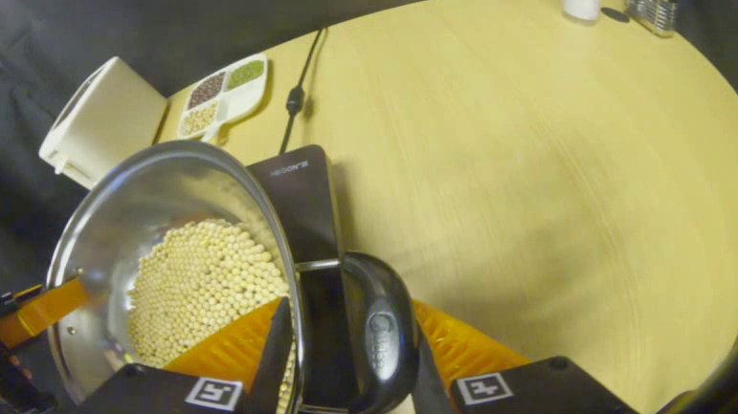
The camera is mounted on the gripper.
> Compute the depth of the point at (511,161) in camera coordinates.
25.6 cm
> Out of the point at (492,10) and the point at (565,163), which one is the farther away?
The point at (492,10)
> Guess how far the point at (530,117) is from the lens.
26.7 cm
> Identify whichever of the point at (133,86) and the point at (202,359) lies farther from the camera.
The point at (133,86)
